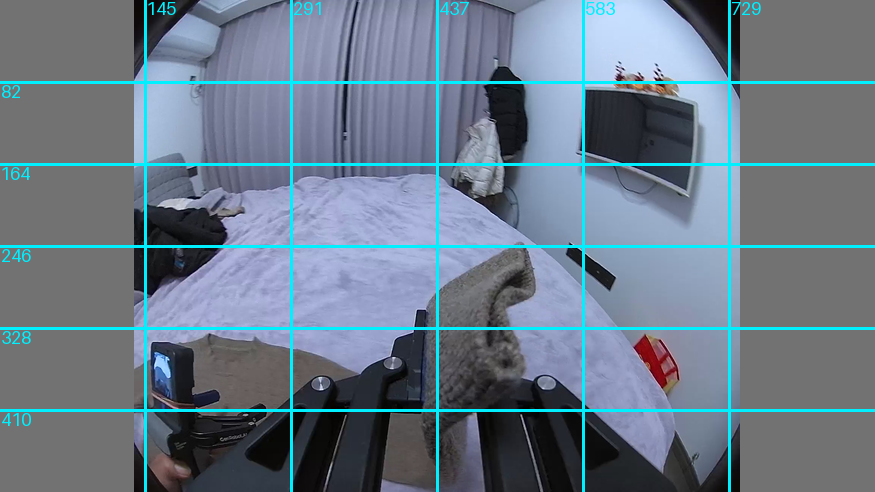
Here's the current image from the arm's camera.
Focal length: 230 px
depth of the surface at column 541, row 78 Estimated at 118.2 cm.
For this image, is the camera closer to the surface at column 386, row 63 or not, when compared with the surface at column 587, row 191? no
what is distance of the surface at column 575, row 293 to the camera Roughly 43.5 cm from the viewpoint.
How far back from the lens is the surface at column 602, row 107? The surface at column 602, row 107 sits about 75.7 cm away.
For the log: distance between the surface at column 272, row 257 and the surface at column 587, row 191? Roughly 152.0 cm.
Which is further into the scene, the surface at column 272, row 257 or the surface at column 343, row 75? That would be the surface at column 343, row 75.
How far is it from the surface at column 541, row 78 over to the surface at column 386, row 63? It comes to 116.0 cm.
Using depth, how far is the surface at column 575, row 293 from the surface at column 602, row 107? I get 107.8 cm.
